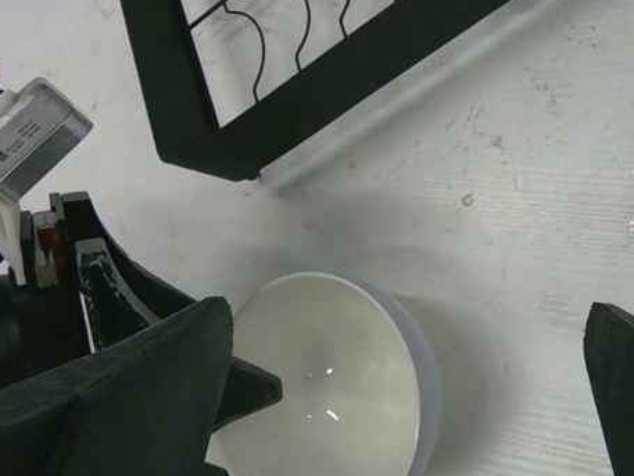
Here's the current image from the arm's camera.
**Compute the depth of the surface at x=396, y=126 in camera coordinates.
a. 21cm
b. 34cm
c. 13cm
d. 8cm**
b.

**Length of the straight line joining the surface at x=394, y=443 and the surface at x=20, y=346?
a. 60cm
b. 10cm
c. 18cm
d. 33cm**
c.

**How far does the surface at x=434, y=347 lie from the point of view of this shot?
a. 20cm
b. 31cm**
b.

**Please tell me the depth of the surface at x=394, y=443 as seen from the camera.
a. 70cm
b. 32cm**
b.

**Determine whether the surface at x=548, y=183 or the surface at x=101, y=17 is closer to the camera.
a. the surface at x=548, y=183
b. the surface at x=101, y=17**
a.

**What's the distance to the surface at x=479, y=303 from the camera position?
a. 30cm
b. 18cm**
a.

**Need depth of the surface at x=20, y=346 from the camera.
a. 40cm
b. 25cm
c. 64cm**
b.

